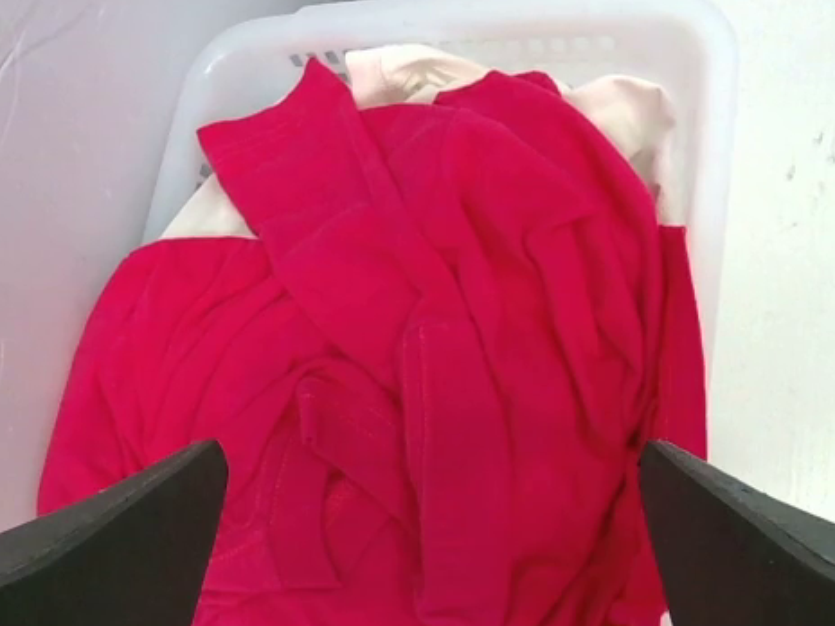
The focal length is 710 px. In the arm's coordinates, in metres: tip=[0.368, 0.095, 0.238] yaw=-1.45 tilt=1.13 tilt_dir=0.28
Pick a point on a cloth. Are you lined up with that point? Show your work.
Cloth: pixel (425, 369)
Where the gripper would land if lowered vertically: (539, 489)
Offset right in the picture ≈ -0.041 m
Offset up in the picture ≈ 0.045 m
Picture right, in the arm's axes = (cos(yaw), sin(yaw)) = (cos(-1.45), sin(-1.45)) = (0.121, -0.993)
Picture up, in the arm's axes = (-sin(yaw), cos(yaw)) = (0.993, 0.121)
Move = offset right * picture right + offset up * picture up = -0.041 * (0.121, -0.993) + 0.045 * (0.993, 0.121) = (0.040, 0.046) m
Target = tip + move = (0.368, 0.095) + (0.040, 0.046) = (0.408, 0.141) m
Length of the move = sqrt(0.040^2 + 0.046^2) = 0.061 m
Lined up (within 0.02 m)? 0.061 >= 0.02, so no
